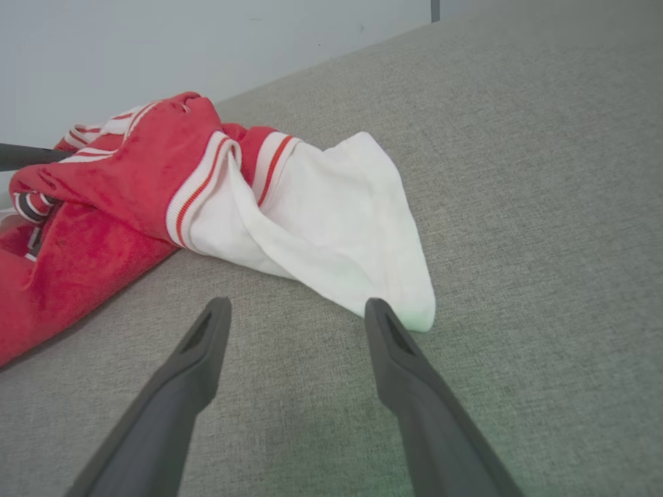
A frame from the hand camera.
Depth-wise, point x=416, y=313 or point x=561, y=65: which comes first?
point x=416, y=313
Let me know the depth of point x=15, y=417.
~16.2 centimetres
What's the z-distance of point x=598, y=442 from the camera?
~11.4 centimetres
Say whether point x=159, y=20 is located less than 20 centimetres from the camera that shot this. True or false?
false
